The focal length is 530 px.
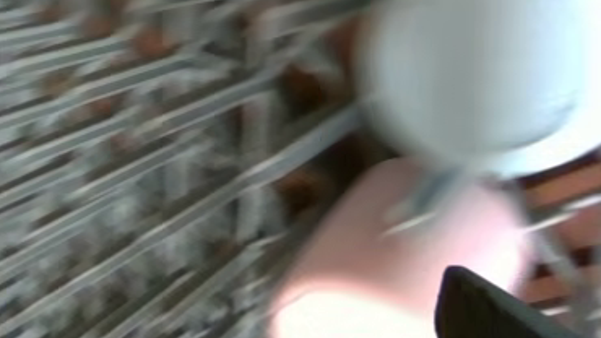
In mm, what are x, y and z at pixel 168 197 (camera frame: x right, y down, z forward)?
(-84, 18, 329)

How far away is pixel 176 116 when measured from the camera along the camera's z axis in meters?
0.30

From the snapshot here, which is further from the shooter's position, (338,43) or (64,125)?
(64,125)

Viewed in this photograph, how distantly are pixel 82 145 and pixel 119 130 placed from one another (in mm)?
44

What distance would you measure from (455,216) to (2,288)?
457 mm

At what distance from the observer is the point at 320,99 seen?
0.822 feet

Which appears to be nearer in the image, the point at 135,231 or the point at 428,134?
the point at 428,134

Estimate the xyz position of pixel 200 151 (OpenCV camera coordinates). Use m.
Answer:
(-0.058, -0.010, 0.300)

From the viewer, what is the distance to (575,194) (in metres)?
0.22

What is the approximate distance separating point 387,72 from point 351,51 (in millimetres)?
24

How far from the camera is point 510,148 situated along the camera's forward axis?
0.21 metres

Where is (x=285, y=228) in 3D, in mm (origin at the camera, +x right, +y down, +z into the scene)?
(-9, 31, 290)

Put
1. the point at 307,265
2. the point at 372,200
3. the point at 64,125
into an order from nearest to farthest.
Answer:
the point at 307,265
the point at 372,200
the point at 64,125

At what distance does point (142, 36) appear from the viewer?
28.5 cm

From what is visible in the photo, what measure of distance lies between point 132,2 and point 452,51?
6.86 inches

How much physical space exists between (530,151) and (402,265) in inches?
2.81

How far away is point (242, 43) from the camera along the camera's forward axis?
0.26 metres

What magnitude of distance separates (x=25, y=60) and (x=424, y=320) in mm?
313

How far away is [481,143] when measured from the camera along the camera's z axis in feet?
0.69

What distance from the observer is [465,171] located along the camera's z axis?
214 mm

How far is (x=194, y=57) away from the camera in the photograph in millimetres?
274

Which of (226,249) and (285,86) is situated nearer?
(285,86)

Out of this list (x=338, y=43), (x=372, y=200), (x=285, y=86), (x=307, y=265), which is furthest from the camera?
(x=285, y=86)
